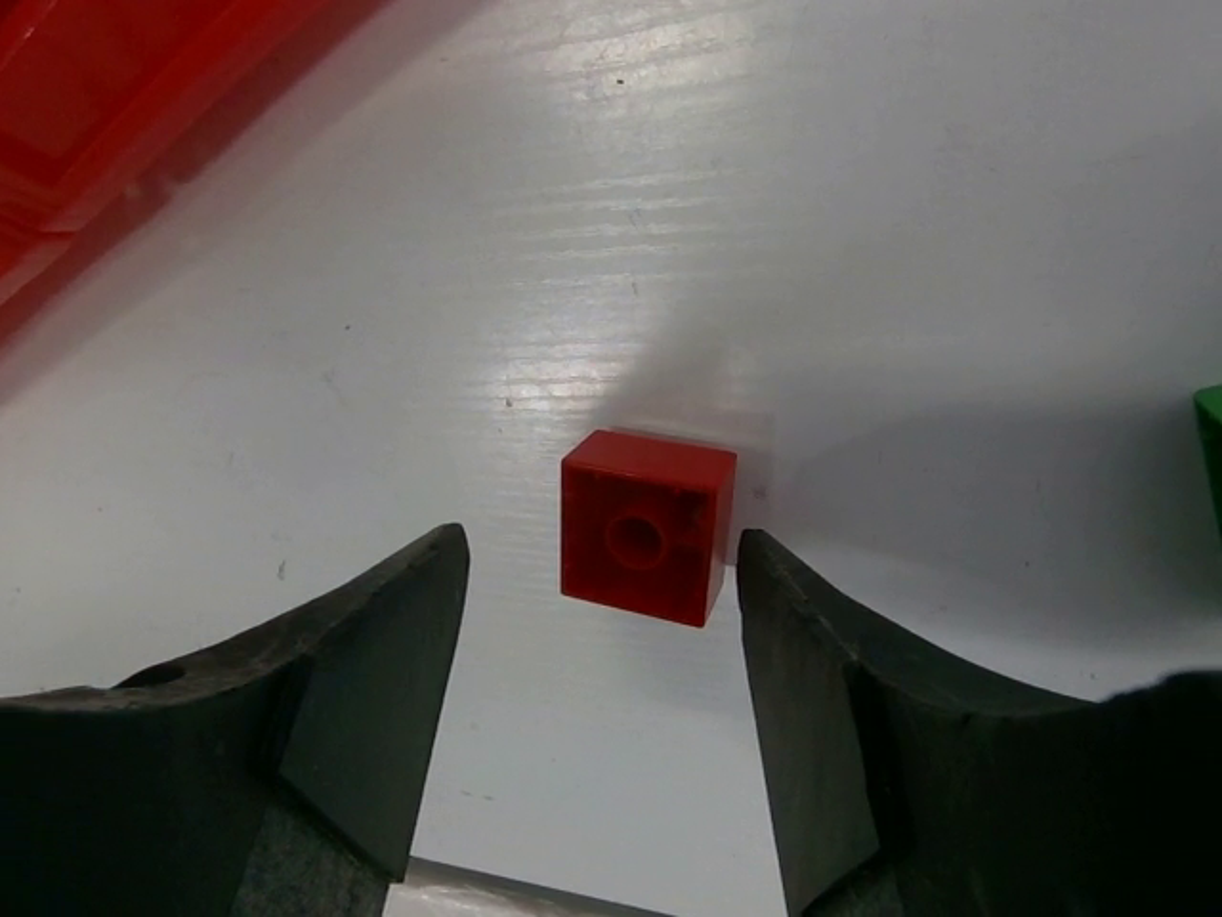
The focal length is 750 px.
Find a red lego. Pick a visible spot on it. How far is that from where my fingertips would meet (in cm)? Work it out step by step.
Where the fingertips would meet: at (599, 548), depth: about 14.9 cm
Red lego: at (646, 501), depth: about 14.7 cm
Ahead = object depth - fingertip depth = 14.7 - 14.9 = -0.2 cm
Right of the fingertips: about 0.9 cm
Down from the fingertips: about -0.9 cm
Total distance = sqrt(ahead^2 + right^2 + down^2) = sqrt((-0.2)^2 + 0.9^2 + (-0.9)^2) = 1.3 cm
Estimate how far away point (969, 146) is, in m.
0.123
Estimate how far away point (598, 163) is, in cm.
14.5
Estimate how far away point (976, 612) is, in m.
0.151
